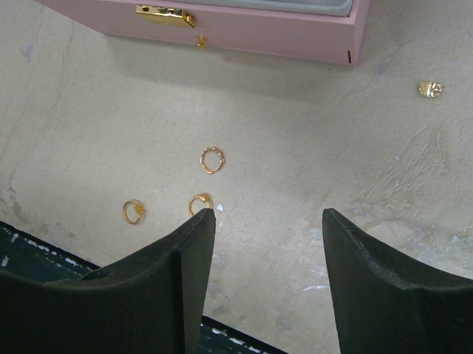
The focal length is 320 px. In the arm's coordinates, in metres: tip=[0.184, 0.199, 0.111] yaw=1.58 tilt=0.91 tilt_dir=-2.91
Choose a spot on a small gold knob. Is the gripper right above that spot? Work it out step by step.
Small gold knob: pixel (201, 44)
Spot straight below the gripper: (306, 199)
Error right in the picture ≈ -0.075 m
Error up in the picture ≈ 0.118 m
Picture right, in the arm's axes = (cos(yaw), sin(yaw)) = (cos(1.58), sin(1.58)) = (-0.009, 1.000)
Picture up, in the arm's axes = (-sin(yaw), cos(yaw)) = (-1.000, -0.009)
Move = error right · picture right + error up · picture up = -0.075 · (-0.009, 1.000) + 0.118 · (-1.000, -0.009) = (-0.117, -0.076) m
Goal = tip + move = (0.184, 0.199) + (-0.117, -0.076) = (0.067, 0.123) m
Length of the move = √((-0.117)² + (-0.076)²) = 0.140 m
Lined up (within 0.02 m)? 0.140 ≥ 0.02, so no
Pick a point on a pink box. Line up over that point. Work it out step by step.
Pink box: pixel (314, 37)
Spot straight below the gripper: (306, 199)
Error right in the picture ≈ 0.015 m
Error up in the picture ≈ 0.099 m
Picture right, in the arm's axes = (cos(yaw), sin(yaw)) = (cos(1.58), sin(1.58)) = (-0.009, 1.000)
Picture up, in the arm's axes = (-sin(yaw), cos(yaw)) = (-1.000, -0.009)
Move = error right · picture right + error up · picture up = 0.015 · (-0.009, 1.000) + 0.099 · (-1.000, -0.009) = (-0.099, 0.014) m
Goal = tip + move = (0.184, 0.199) + (-0.099, 0.014) = (0.085, 0.213) m
Length of the move = √((-0.099)² + 0.014²) = 0.100 m
Lined up before moving (within 0.02 m)? 0.100 ≥ 0.02, so no
